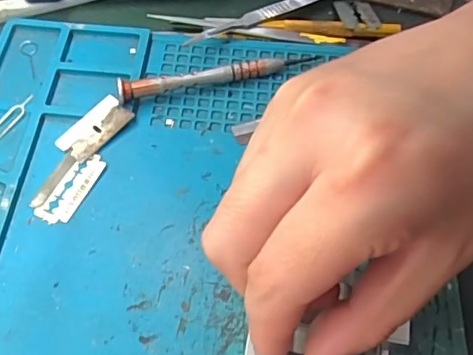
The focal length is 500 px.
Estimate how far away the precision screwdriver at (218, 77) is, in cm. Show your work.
Opposite edges: (117, 87), (317, 59)
Actual span parallel to the image plane ≈ 11.1 cm
Span in pixels = √((317 - 117)² + (87 - 59)²) = 202 px
Depth = focal length × actual span / span in pixels = 500 × 11.1 / 202 = 27.5 cm
